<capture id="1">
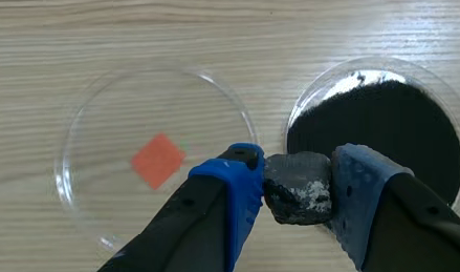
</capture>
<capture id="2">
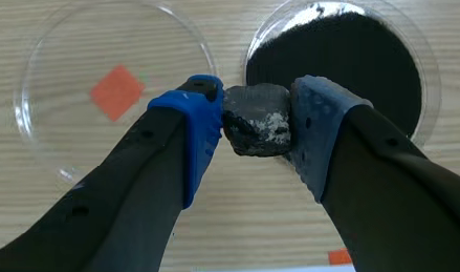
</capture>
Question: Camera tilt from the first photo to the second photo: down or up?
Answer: Down

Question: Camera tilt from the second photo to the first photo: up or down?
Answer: Up

